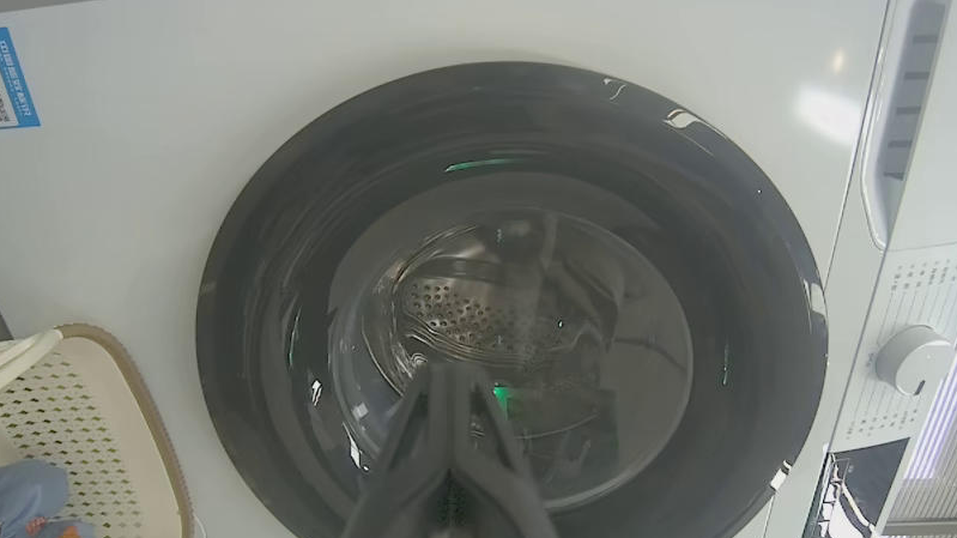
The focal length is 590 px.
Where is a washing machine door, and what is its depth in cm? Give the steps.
Position in the image: (274, 372)
Opposite edges: (204, 272), (820, 371)
Size in pixels = √((820 − 204)² + (371 − 272)²) = 624 px
Physical size ≈ 45.9 cm
Distance = focal length × physical size ÷ size in pixels = 590 × 45.9 ÷ 624 = 43.4 cm
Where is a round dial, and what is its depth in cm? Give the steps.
Position in the image: (912, 357)
Opposite edges: (893, 388), (935, 331)
Size in pixels = √((935 − 893)² + (388 − 331)²) = 71 px
Physical size ≈ 5.4 cm
Distance = focal length × physical size ÷ size in pixels = 590 × 5.4 ÷ 71 = 44.9 cm
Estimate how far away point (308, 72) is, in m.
0.392
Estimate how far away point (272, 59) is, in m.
0.390
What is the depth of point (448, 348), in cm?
54.3
